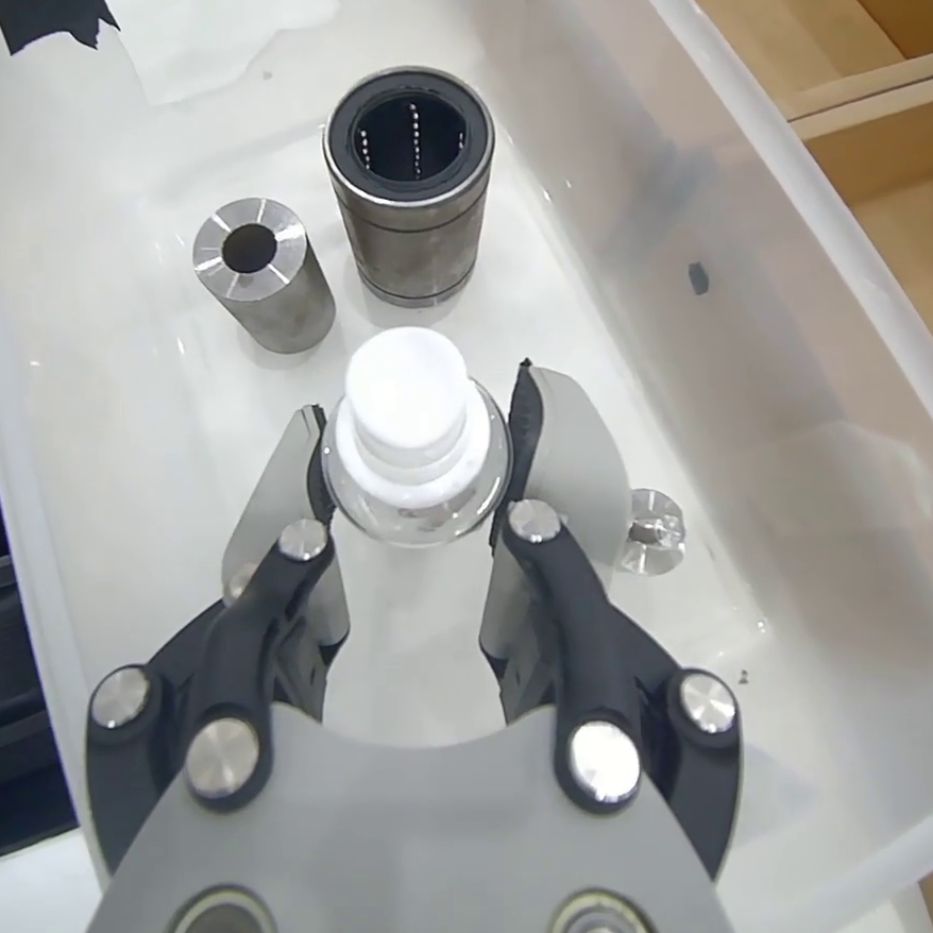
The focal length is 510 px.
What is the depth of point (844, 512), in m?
0.136
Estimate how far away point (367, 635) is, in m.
0.184
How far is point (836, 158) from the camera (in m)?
0.171
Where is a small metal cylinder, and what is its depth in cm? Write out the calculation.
Location: (253, 253)
Endpoints: (215, 213), (327, 333)
Apparent span = sqrt((327 - 215)^2 + (333 - 213)^2) = 164 px
Actual span ≈ 5.8 cm
Distance = focal length * actual span / apparent span = 510 * 5.8 / 164 = 18.0 cm
